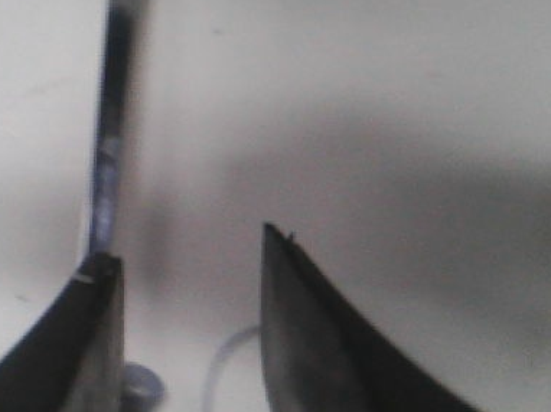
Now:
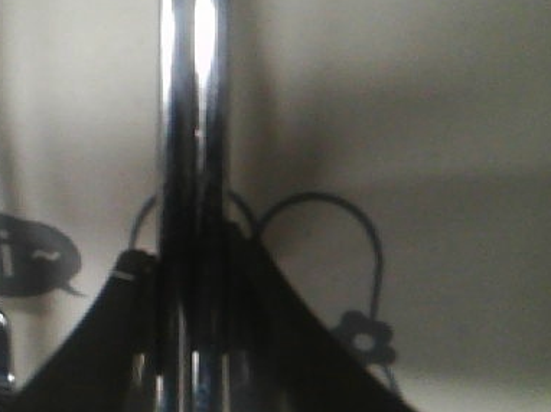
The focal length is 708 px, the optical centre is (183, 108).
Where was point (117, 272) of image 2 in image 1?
on the gripper
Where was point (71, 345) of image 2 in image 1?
on the gripper
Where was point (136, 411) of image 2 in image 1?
on the gripper
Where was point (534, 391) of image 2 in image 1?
out of view
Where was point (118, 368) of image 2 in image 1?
on the gripper
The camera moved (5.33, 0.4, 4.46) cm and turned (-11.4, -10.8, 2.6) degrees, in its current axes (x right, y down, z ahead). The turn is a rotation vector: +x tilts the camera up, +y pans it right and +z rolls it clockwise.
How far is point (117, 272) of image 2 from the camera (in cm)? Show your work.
Same point in image 1: it moves with the camera, so can't triangulate
Estimated depth ≈ 10.3 cm
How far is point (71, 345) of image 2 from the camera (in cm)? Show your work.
Same point in image 1: it moves with the camera, so can't triangulate
Estimated depth ≈ 8.4 cm
